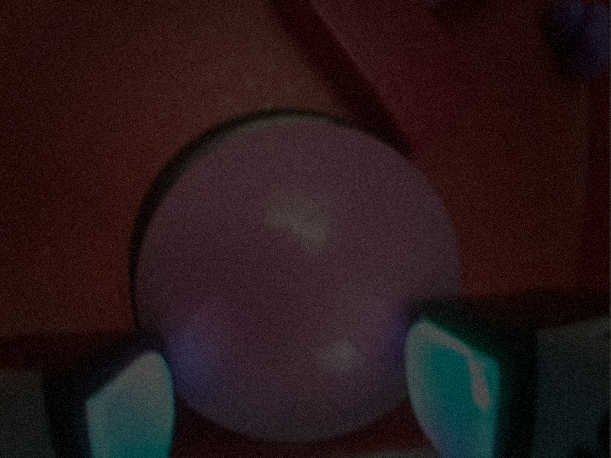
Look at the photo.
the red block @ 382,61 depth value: 7.9 centimetres
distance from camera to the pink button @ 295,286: 6.1 centimetres
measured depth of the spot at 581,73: 10.1 centimetres
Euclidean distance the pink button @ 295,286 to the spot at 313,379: 2.0 centimetres
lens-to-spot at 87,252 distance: 8.2 centimetres
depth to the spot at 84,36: 7.8 centimetres
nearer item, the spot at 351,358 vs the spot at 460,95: the spot at 351,358
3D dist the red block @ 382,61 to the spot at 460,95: 2.5 centimetres
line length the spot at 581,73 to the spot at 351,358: 13.1 centimetres
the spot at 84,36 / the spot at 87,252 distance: 5.8 centimetres
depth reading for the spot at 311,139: 6.1 centimetres
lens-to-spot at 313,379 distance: 6.3 centimetres
